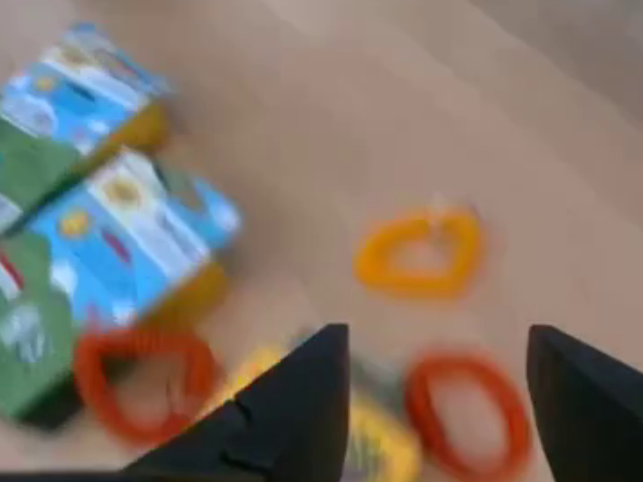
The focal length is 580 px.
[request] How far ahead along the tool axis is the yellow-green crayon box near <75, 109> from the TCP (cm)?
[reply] 19.0 cm from the fingertips.
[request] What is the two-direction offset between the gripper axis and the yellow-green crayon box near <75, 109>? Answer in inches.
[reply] Move the gripper 6.5 in left and 0.9 in up.
